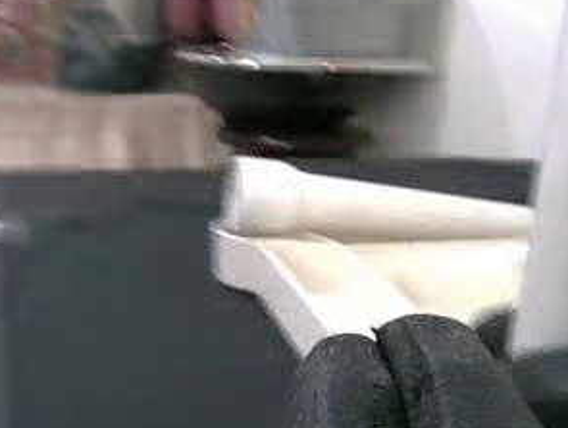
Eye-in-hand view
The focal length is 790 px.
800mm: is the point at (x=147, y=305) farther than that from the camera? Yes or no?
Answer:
no
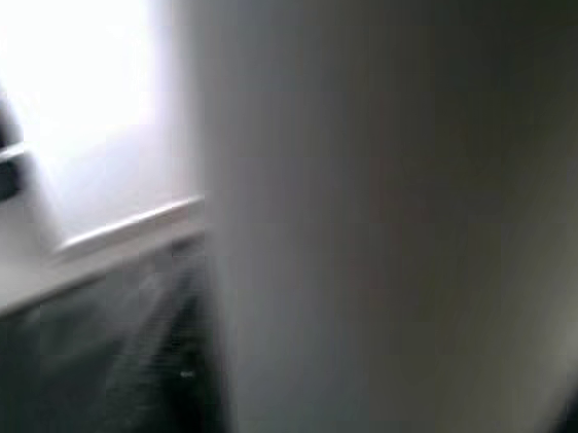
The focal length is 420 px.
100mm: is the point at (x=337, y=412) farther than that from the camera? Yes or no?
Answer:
no
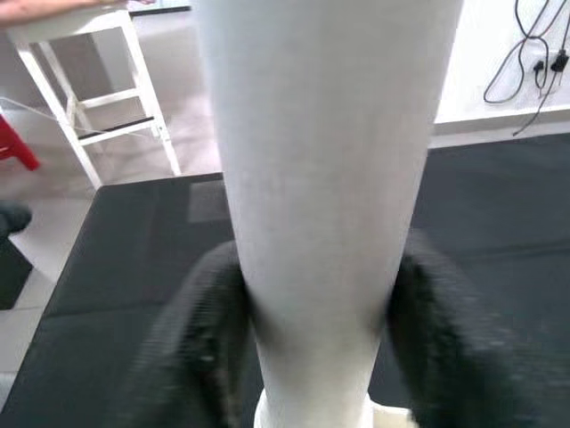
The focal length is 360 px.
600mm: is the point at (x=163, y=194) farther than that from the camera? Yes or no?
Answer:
no
